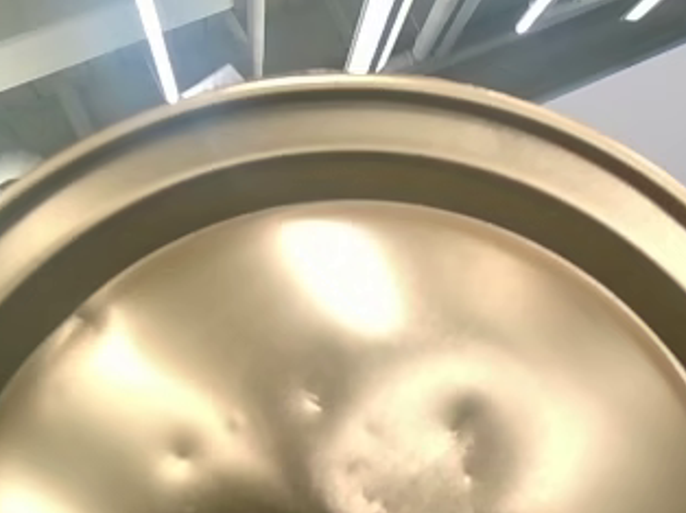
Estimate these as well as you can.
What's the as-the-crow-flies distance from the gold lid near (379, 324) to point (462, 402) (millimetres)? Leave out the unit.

20

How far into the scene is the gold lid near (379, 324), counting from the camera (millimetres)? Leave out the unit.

152

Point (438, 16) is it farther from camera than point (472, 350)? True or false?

true

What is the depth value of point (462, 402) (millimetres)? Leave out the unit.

149

